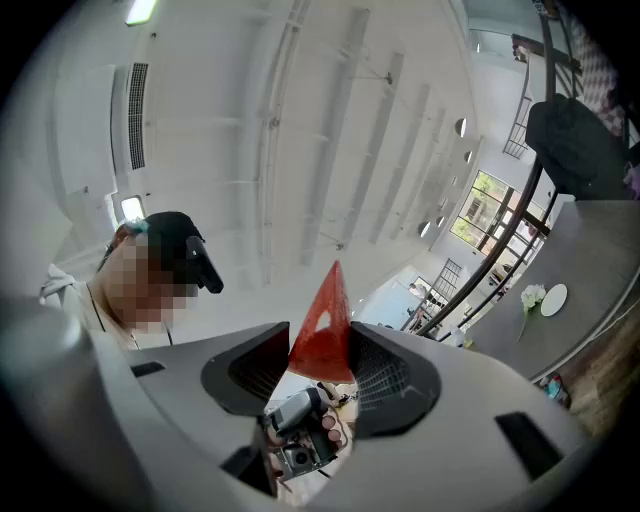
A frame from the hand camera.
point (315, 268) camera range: 391 cm.
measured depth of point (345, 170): 289 cm.
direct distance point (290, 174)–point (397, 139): 313 cm.
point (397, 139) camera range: 312 cm.
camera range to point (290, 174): 216 cm.
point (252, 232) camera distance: 223 cm.
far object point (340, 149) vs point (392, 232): Point (392, 232).
